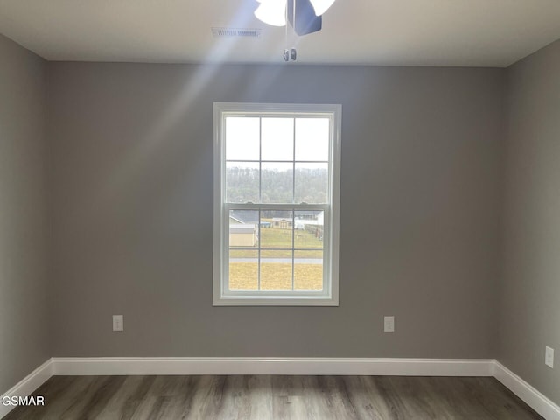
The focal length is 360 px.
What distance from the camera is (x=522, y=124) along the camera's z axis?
2.67m

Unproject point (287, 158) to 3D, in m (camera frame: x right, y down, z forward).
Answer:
(0.06, -0.42, 2.98)

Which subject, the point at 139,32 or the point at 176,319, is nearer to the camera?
the point at 139,32

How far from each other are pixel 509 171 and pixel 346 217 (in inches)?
51.3

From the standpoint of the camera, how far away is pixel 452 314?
2926 millimetres

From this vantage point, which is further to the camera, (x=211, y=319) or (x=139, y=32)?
(x=211, y=319)

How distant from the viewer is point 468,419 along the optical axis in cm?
237

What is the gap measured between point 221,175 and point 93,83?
1.22m

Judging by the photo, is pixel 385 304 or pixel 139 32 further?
pixel 385 304

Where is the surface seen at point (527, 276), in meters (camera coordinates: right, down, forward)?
(1.79, 0.49, 2.62)

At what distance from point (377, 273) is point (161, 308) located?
5.77ft

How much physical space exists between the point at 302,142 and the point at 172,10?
1362 millimetres

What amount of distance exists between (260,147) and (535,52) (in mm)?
2085

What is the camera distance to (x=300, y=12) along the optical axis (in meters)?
1.39

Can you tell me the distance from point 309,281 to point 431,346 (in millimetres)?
1116

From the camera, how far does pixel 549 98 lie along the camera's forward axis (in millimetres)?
2418

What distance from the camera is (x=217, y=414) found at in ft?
7.81

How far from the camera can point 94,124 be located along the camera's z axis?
2.83 metres

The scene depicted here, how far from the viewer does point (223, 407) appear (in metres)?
2.46

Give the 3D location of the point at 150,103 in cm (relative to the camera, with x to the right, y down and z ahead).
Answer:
(-102, -83, 284)

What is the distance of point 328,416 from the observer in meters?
2.38
